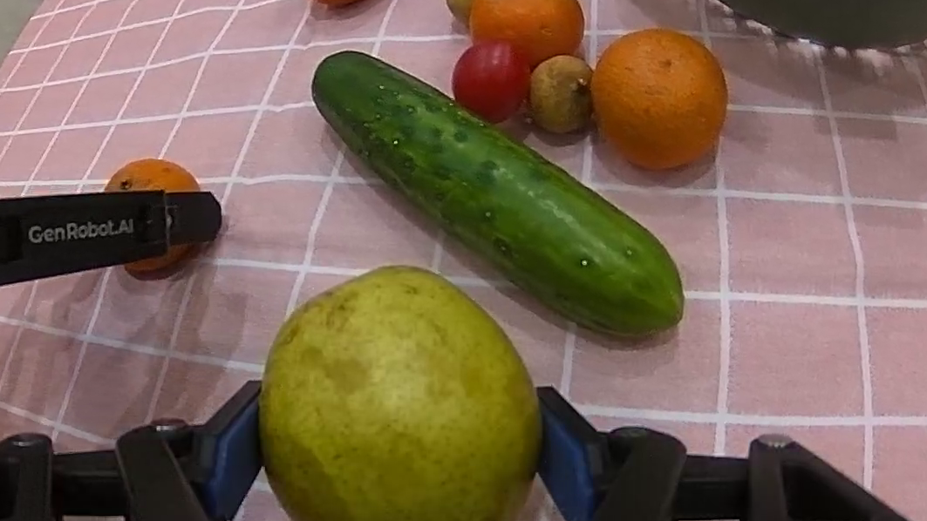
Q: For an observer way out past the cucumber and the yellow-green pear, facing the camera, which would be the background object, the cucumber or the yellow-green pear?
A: The yellow-green pear
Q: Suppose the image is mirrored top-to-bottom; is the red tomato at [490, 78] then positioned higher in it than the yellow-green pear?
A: No
